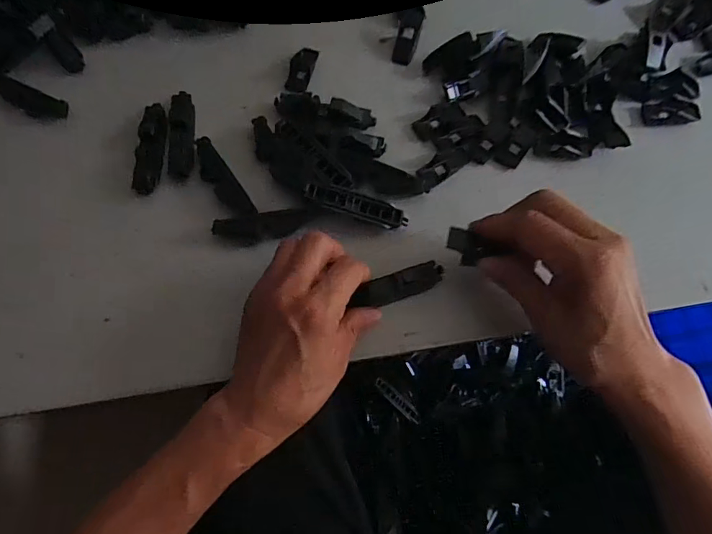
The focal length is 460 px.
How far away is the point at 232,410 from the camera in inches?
10.56

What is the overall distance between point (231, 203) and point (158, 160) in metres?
0.070

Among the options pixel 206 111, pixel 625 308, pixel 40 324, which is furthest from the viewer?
pixel 206 111

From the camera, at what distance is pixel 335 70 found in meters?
0.392

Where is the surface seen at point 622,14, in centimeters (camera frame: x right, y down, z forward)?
(22.8, -21.8, 41.9)

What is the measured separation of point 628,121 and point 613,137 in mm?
36

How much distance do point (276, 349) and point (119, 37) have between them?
0.331m

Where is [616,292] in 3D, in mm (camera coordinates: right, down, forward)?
(137, 14, 257)

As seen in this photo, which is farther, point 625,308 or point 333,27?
point 333,27

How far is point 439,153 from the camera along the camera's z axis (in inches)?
14.57

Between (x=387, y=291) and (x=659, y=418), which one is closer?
(x=659, y=418)

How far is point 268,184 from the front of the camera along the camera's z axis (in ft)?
1.154

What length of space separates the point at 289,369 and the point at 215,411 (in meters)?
0.054

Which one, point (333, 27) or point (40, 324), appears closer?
point (40, 324)

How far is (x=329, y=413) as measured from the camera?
476mm

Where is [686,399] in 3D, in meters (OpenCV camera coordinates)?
(0.180, 0.073, 0.270)

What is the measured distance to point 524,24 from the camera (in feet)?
1.350

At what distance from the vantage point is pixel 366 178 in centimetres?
35.0

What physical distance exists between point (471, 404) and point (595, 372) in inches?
14.29

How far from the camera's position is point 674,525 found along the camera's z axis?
0.288 meters

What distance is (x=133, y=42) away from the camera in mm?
399

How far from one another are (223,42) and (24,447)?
2.653 ft

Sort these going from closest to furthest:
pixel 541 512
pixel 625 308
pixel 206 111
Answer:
pixel 625 308
pixel 206 111
pixel 541 512
